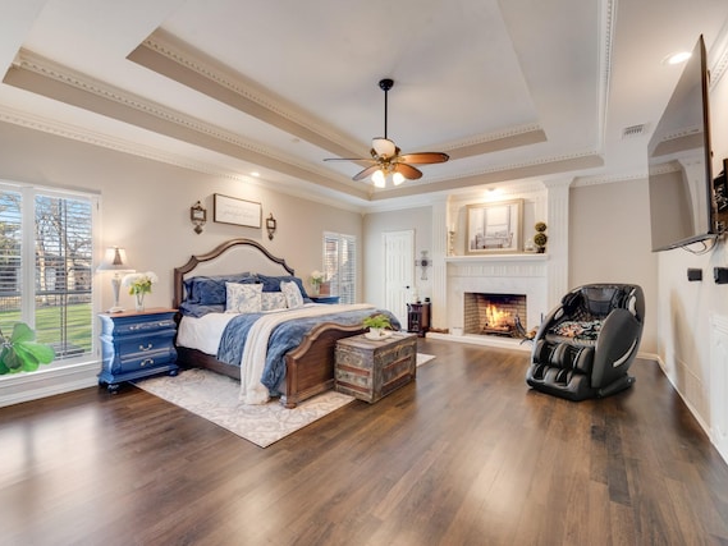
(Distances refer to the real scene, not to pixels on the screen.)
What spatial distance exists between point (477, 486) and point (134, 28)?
382 centimetres

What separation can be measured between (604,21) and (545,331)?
299cm

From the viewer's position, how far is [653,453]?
8.10ft

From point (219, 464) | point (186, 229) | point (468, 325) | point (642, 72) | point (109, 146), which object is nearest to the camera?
point (219, 464)

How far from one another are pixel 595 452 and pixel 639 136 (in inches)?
136

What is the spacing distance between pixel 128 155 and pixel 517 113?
4.64m

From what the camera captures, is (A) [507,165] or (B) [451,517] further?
(A) [507,165]

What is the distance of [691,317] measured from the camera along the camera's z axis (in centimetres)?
329

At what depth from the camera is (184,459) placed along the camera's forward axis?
234 centimetres

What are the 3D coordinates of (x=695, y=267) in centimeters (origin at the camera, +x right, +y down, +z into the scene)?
(293, -5, 310)

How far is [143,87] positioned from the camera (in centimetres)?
323

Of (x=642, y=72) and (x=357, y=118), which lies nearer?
(x=642, y=72)

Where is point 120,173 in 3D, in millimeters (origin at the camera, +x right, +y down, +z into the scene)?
(-2817, -1157, 3992)

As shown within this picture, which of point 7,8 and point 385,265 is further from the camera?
point 385,265

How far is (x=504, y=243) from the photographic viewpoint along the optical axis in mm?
6118

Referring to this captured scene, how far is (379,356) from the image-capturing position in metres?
3.39

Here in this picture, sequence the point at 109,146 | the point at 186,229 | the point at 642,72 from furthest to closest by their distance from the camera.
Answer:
the point at 186,229 → the point at 109,146 → the point at 642,72

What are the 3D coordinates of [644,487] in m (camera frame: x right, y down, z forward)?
(1.66, 1.27, 2.08)

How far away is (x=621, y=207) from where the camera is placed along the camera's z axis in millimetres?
5236

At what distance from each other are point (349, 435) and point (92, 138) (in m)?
4.06

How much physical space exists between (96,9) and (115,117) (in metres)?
1.28

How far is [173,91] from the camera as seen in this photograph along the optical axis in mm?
3269

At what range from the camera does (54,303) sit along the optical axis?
11.6ft
